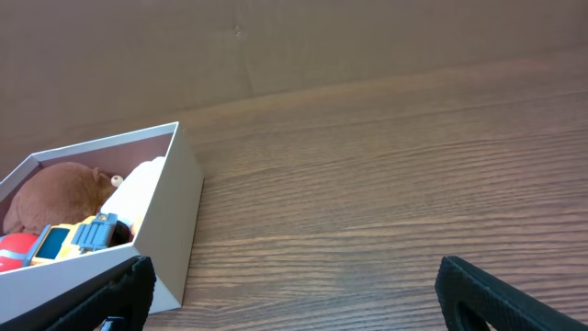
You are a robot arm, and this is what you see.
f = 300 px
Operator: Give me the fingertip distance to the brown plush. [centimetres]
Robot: 32.9
